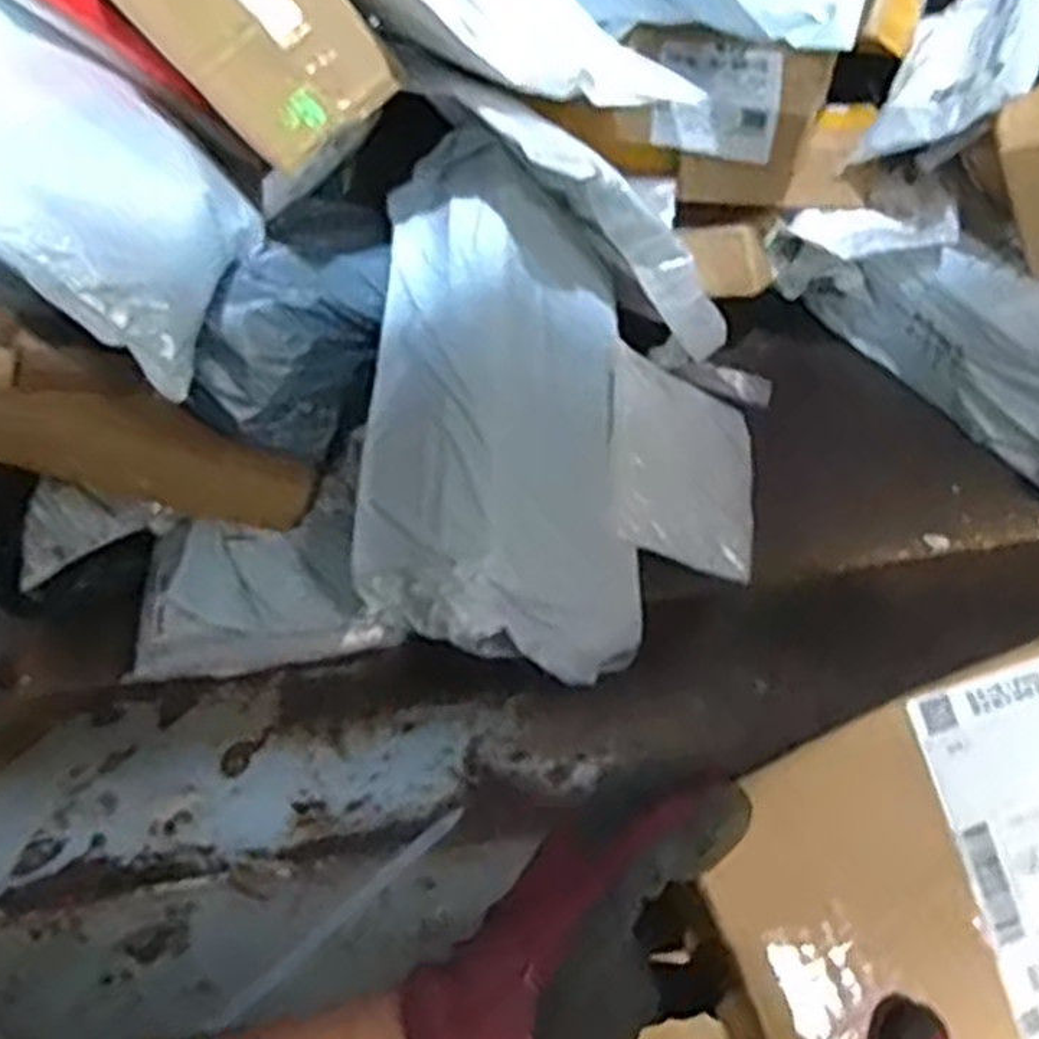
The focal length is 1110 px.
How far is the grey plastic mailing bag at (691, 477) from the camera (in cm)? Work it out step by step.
Opposite edges: (621, 347), (746, 581)
True span ≈ 17.6 cm
Apparent span = √((746 − 621)² + (581 − 347)²) = 265 px
Distance = focal length × true span / apparent span = 1110 × 17.6 / 265 = 73.7 cm
